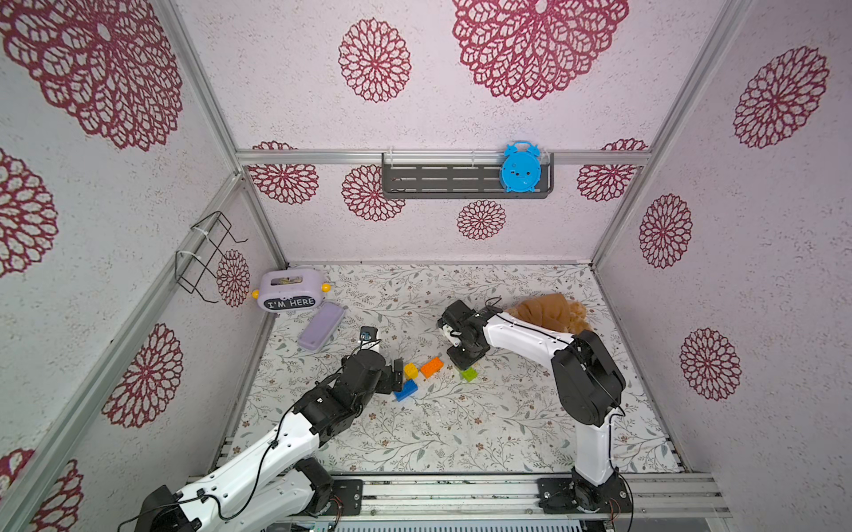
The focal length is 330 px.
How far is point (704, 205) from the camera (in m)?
0.808
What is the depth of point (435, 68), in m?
0.792
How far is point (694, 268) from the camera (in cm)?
82.3
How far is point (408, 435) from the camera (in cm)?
84.8
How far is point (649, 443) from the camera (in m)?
0.837
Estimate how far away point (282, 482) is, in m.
0.610
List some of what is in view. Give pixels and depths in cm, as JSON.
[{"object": "purple toy radio clock", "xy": [296, 289], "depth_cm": 104.0}, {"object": "purple pencil case", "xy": [317, 332], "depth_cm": 101.1}, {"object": "blue alarm clock toy", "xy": [520, 168], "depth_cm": 90.4}]
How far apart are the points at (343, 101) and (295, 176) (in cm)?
28.2
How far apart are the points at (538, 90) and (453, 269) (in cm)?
60.1
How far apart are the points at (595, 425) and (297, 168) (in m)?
0.994
